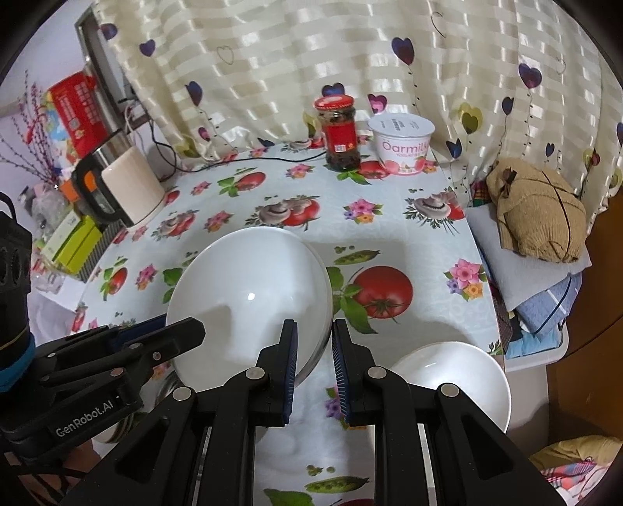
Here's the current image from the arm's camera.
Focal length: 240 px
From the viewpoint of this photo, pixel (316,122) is 45.6 cm away.
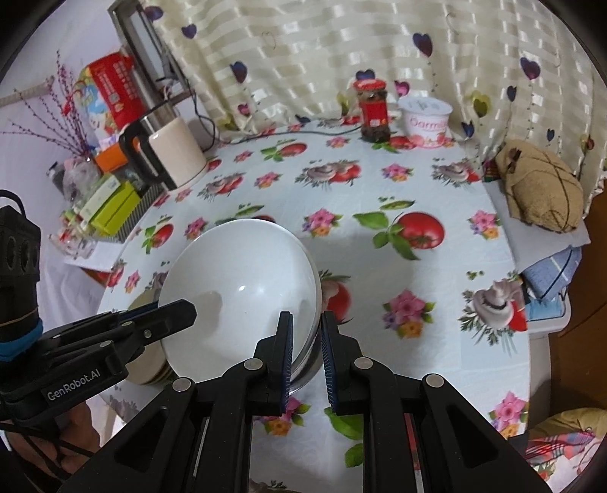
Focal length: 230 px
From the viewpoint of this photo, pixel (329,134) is 49.7 cm away.
